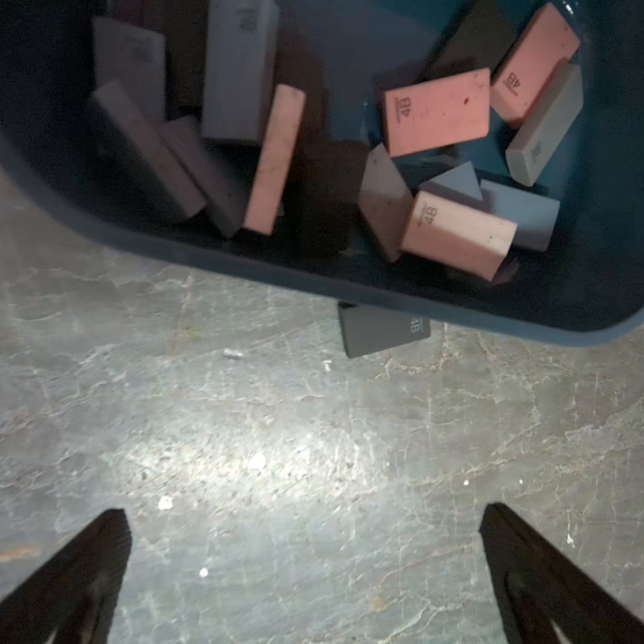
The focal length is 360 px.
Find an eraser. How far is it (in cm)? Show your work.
Location: (546, 45)
Edge pixels: (511, 51), (549, 79)
Size in pixels = √((549 − 511)² + (79 − 51)²) = 47 px
Physical size ≈ 2.3 cm
Distance from the camera = focal length × physical size / size in pixels = 360 × 2.3 / 47 = 17.6 cm
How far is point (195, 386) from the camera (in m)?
0.17
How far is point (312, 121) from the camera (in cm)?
14.4
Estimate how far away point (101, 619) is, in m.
0.08
